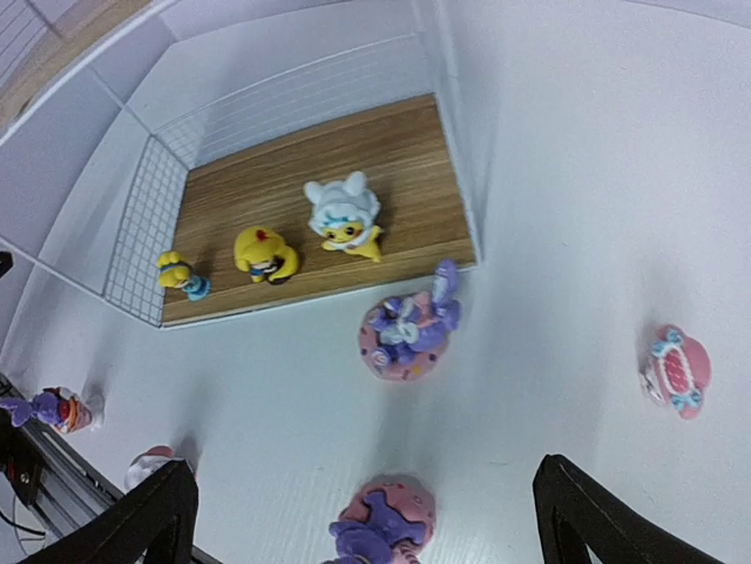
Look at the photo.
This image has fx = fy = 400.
side-to-side offset of the small yellow toy at (264, 255) from fingertips
Measure in millimetres.
71 left
How far does the TCP still need to travel forward to reach the level of the small yellow toy at (264, 255) (millimetres)? Digits only.
203
For the purple toy at (405, 331), what's the left/right correction for the gripper (millimetres)?
26 right
Check whether the pink hatted toy at (676, 375) lies right of the TCP.
Yes
Would the gripper still be short of the purple toy at (405, 331) after advancing 200 millimetres in the direction it points?
No
